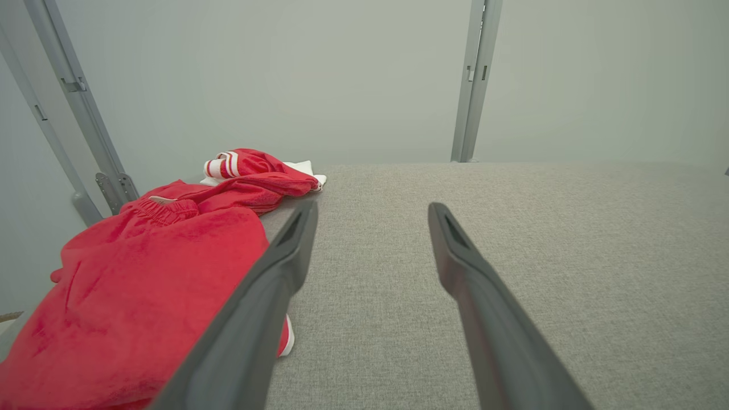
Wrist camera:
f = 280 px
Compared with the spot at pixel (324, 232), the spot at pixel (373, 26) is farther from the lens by 30.6cm.
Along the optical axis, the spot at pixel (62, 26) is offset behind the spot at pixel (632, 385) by 39.9cm.
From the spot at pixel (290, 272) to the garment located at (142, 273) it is 20.7cm.
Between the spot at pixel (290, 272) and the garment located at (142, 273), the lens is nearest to the spot at pixel (290, 272).
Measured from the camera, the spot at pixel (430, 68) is 66.6cm away.
